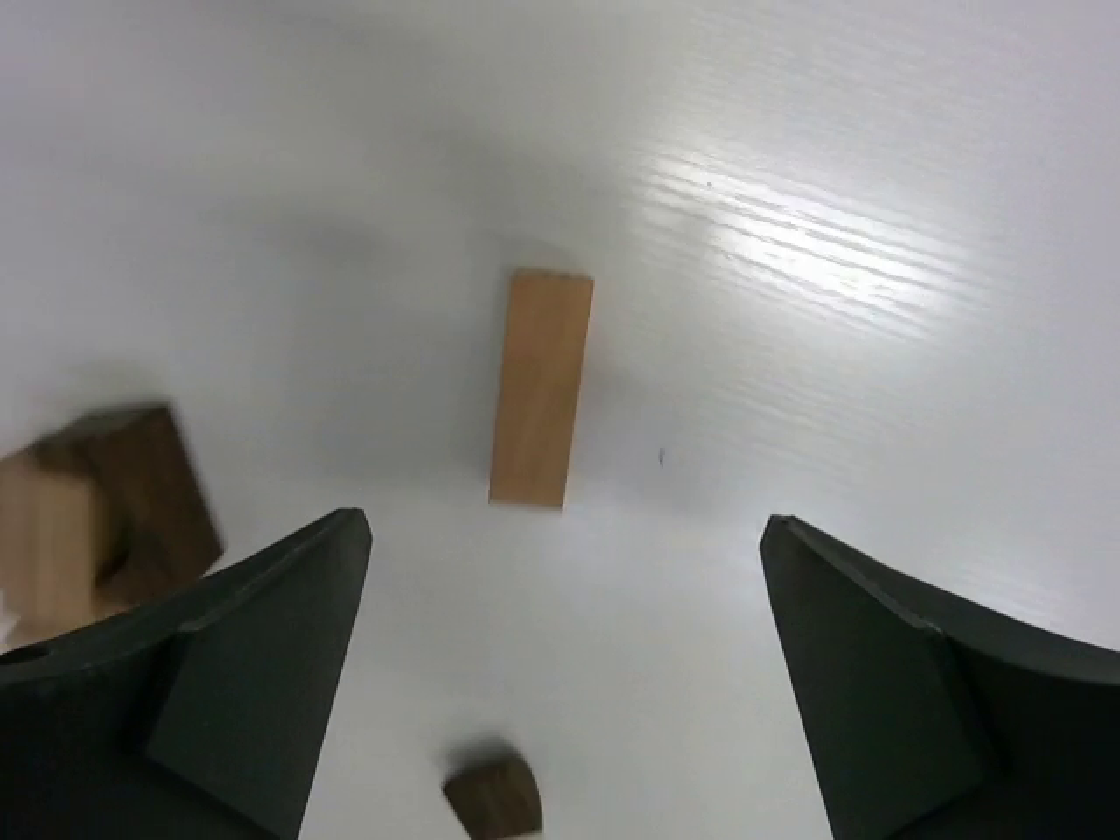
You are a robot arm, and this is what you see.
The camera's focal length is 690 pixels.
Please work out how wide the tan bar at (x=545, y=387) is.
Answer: 2.4 centimetres
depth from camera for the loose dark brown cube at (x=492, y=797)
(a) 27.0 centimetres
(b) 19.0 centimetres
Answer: (a) 27.0 centimetres
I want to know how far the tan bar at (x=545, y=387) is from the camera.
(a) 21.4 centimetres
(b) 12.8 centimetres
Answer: (a) 21.4 centimetres
